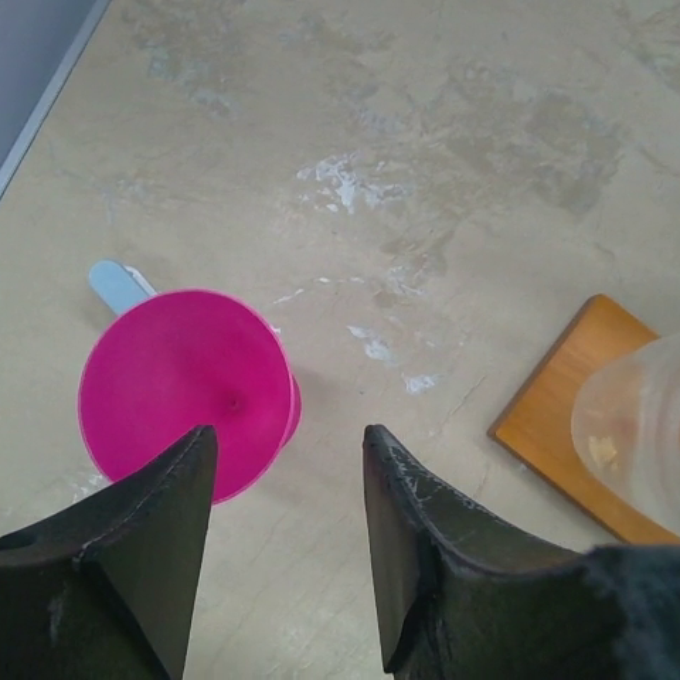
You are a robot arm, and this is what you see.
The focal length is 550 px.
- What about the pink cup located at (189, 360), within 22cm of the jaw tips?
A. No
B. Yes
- B
